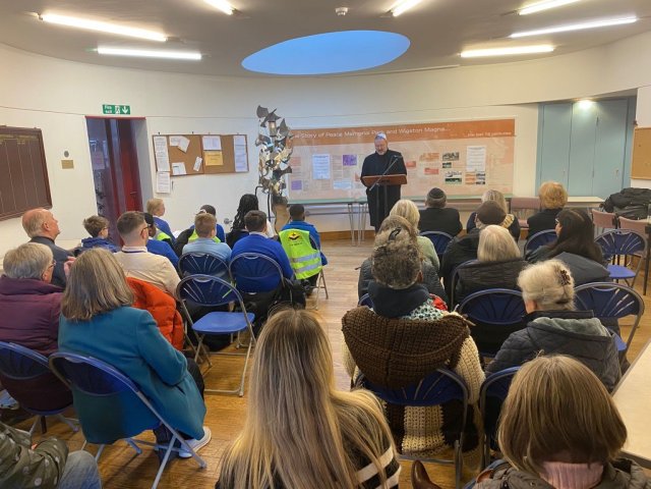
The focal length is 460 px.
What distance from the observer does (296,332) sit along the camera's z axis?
1.07m

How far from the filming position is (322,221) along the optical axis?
894cm

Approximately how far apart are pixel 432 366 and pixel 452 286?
1.74 m

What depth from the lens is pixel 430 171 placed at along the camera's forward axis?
8539 mm

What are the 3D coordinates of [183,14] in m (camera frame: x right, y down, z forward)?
(-1.41, -2.29, 4.55)

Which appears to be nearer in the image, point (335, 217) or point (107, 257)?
point (107, 257)

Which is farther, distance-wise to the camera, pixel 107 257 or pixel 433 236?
pixel 433 236

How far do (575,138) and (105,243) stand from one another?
7684mm

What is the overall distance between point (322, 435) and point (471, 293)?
76.6 inches

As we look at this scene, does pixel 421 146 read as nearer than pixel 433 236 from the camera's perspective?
No

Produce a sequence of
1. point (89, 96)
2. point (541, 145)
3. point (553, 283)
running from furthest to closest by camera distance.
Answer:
1. point (541, 145)
2. point (89, 96)
3. point (553, 283)

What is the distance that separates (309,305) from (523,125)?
217 inches

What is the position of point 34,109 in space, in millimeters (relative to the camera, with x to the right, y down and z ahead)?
(-3686, -1705, 5777)

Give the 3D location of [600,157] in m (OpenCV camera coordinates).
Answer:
(4.73, -1.50, 7.86)

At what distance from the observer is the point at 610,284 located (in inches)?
98.3

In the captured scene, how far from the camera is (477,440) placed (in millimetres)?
2109

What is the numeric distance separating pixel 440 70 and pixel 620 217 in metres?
4.26

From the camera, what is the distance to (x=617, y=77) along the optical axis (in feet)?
22.3

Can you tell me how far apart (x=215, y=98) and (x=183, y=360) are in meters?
6.90

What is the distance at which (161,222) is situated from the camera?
517 centimetres

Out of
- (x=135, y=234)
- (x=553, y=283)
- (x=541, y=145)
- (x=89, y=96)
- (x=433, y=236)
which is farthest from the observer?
(x=541, y=145)

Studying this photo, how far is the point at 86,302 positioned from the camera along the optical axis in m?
1.88

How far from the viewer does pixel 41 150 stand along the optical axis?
5844 millimetres
